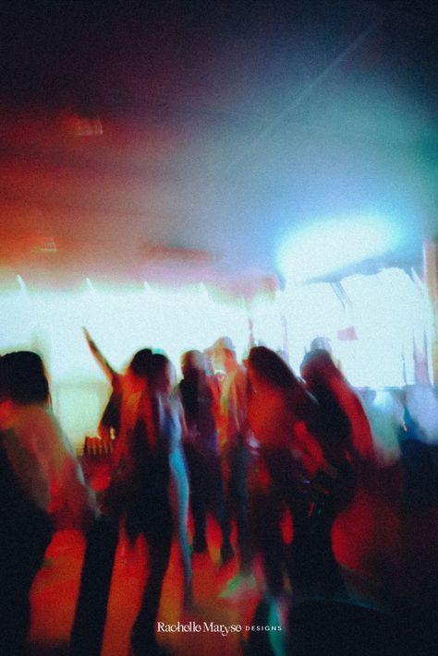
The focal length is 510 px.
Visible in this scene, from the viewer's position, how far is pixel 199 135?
3629mm

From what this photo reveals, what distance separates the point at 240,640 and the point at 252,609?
0.99 ft

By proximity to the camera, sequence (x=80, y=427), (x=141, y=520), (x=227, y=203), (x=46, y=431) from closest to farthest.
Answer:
(x=46, y=431) → (x=141, y=520) → (x=227, y=203) → (x=80, y=427)

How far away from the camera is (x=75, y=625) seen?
7.57ft

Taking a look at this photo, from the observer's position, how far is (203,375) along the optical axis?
424 cm

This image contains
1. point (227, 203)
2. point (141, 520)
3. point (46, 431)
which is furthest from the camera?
point (227, 203)

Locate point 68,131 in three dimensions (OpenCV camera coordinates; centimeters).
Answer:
(-103, -136, 349)

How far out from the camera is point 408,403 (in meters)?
5.42

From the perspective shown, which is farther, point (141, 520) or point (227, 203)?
point (227, 203)

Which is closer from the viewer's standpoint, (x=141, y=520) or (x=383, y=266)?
(x=141, y=520)

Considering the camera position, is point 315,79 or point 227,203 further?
point 227,203

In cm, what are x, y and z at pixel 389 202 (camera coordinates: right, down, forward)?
(164, -121, 489)

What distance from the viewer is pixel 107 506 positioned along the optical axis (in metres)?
3.09

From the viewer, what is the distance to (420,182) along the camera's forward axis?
4438mm

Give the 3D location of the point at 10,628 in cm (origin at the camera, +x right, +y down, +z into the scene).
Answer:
(-87, 126, 212)

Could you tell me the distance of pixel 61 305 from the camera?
770 centimetres

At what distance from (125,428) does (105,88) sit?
2.04 m

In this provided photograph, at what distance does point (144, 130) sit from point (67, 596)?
3.35 m

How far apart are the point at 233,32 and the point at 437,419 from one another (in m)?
4.35

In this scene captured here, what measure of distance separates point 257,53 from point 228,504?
3.35 metres

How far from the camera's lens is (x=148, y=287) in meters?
7.75

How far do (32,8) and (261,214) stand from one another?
3250 mm

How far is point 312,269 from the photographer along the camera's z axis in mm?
7293
